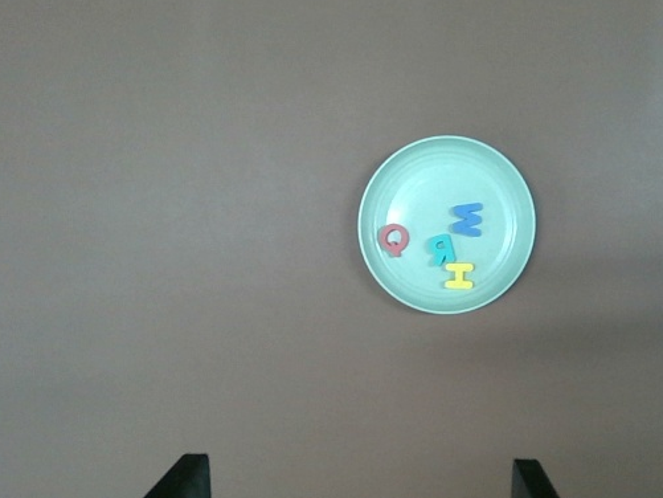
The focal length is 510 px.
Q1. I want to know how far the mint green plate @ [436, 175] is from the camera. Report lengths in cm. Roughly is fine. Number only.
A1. 59

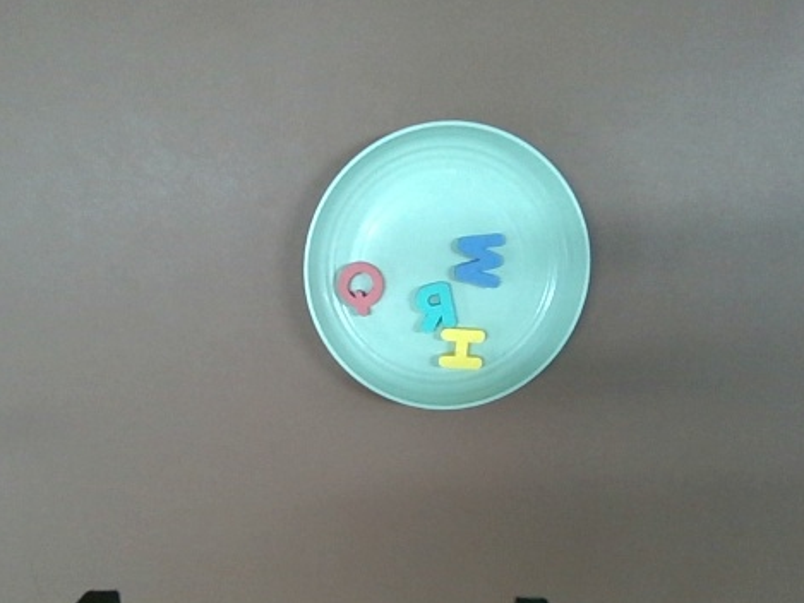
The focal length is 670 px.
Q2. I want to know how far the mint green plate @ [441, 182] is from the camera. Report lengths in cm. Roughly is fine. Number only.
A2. 47

